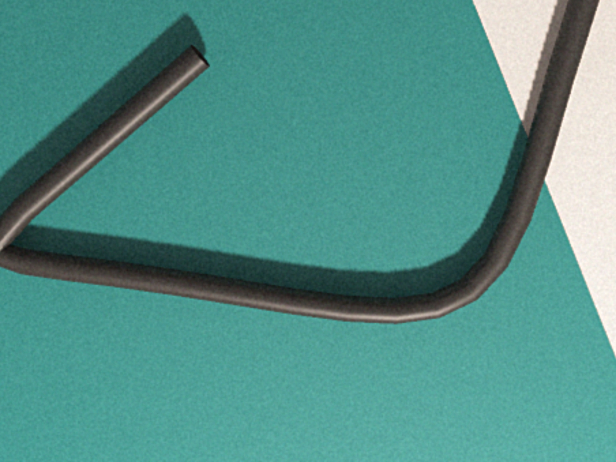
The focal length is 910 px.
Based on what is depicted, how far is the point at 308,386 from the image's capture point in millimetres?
212

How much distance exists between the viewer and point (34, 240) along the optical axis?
200 mm

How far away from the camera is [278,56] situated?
18.9cm

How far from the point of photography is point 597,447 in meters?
0.217

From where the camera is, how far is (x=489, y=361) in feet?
0.690

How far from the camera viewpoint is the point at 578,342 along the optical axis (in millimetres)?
209

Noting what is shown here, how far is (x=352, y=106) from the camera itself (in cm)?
19.2

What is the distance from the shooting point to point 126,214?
0.652 ft

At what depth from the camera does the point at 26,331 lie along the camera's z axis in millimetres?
207

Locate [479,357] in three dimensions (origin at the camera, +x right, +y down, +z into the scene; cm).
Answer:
(3.8, 2.9, 21.0)
